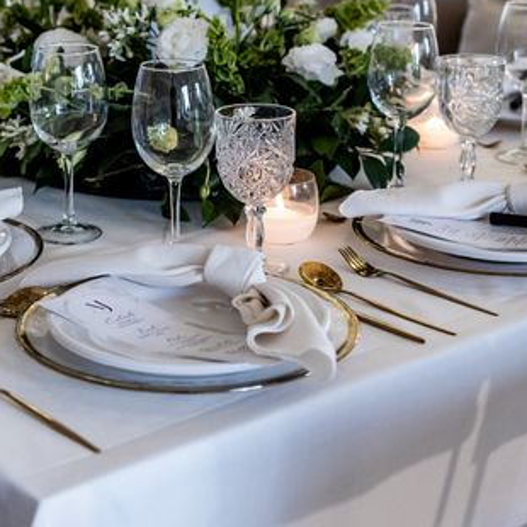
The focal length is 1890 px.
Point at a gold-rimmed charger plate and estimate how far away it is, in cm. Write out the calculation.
Location: (169, 383)
Endpoints: (26, 352), (349, 352)
Size in the image = 349 - 26 = 323 px
Real size ≈ 30.6 cm
Depth = focal length * real size / size in the image = 1890 * 30.6 / 323 = 179.1 cm
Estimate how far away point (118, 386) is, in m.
1.762
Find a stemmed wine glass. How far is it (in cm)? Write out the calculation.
Location: (68, 119)
Endpoints: (67, 43), (70, 242)
Size in the image = sqrt((70 - 67)^2 + (242 - 43)^2) = 199 px
Real size ≈ 22.2 cm
Depth = focal length * real size / size in the image = 1890 * 22.2 / 199 = 210.8 cm
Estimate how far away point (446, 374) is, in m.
1.861
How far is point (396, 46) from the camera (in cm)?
224.8
